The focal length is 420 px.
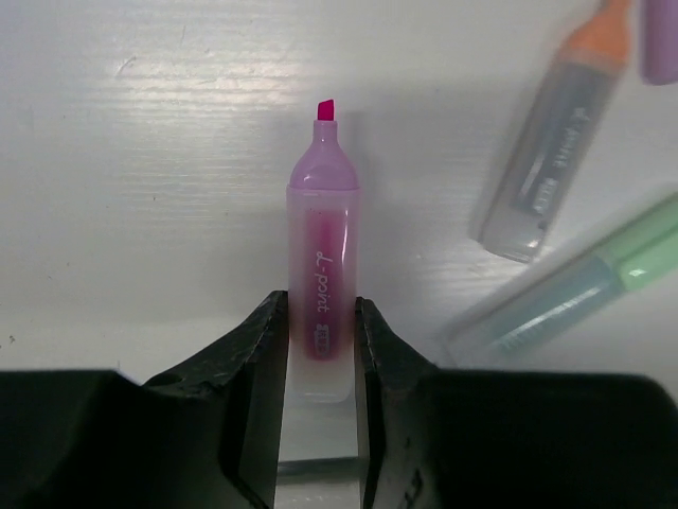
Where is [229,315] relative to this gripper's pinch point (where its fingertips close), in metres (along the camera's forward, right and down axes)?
(0.024, -0.040, 0.007)

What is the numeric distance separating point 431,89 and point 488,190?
45 millimetres

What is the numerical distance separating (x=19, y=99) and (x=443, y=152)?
0.501 feet

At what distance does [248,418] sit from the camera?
80mm

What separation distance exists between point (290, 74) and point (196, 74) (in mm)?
33

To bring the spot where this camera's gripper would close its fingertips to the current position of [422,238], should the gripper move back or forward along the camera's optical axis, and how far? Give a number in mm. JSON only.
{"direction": "forward", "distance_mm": 20}

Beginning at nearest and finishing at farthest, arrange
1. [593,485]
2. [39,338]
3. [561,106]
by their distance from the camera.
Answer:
[593,485] → [561,106] → [39,338]

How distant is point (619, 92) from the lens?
0.157 meters

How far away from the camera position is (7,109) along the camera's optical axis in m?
0.144

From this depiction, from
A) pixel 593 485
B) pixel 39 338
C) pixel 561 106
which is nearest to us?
pixel 593 485

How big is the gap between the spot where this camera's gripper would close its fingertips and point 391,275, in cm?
3.8

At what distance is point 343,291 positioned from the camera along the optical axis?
0.132m

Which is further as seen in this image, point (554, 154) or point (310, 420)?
point (310, 420)

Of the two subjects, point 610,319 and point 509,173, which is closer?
point 509,173

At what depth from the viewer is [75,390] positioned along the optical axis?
3.4 cm

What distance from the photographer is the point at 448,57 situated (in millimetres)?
149

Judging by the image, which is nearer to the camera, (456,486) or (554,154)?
(456,486)

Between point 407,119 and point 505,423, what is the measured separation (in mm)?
139

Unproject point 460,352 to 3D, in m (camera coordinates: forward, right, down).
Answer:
(0.187, 0.055, 0.042)

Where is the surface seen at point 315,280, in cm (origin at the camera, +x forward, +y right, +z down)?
(12.9, -0.7, 0.7)

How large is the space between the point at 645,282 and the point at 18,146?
24.4 centimetres

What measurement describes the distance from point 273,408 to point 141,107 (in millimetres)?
114

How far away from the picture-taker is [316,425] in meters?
0.195

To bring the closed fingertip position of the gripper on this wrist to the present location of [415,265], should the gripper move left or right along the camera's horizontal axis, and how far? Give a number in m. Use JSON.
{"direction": "right", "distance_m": 0.038}

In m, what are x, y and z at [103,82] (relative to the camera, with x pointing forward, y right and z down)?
(0.143, -0.082, -0.061)

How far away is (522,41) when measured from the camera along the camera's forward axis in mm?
149

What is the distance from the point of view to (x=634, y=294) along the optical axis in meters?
0.184
